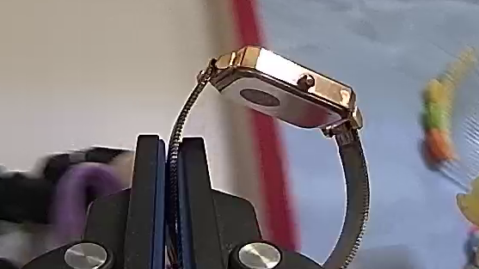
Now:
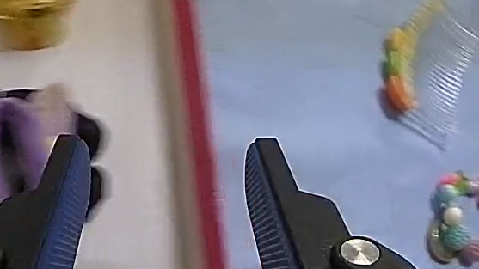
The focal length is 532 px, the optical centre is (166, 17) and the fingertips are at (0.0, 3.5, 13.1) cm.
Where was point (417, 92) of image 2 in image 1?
[455, 144]
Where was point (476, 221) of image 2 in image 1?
out of view
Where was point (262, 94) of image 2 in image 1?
[322, 150]
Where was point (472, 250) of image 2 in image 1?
out of view
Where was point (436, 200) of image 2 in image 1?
[469, 246]
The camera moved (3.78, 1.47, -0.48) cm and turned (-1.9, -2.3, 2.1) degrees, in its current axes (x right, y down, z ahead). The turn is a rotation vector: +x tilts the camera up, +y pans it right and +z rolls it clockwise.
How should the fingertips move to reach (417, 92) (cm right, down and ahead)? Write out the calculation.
In image 1: (455, 144)
Lens distortion: too large to triangulate
Depth ≈ 26.0 cm
Right of the camera ≈ 13.4 cm
Down from the camera ≈ 4.0 cm
Offset = (right, down, depth) − fingertips = (13.4, 4.0, 26.0) − (0.0, 3.5, 13.1) = (13.4, 0.5, 12.9) cm
Would the fingertips close on that exact spot? no
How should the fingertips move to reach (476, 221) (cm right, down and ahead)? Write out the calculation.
In image 1: out of view, so can't triangulate
Depth ≈ 22.8 cm
Right of the camera ≈ 16.2 cm
Down from the camera ≈ 10.6 cm
Offset = (right, down, depth) − fingertips = (16.2, 10.6, 22.8) − (0.0, 3.5, 13.1) = (16.2, 7.1, 9.7) cm
Would the fingertips close on that exact spot? no
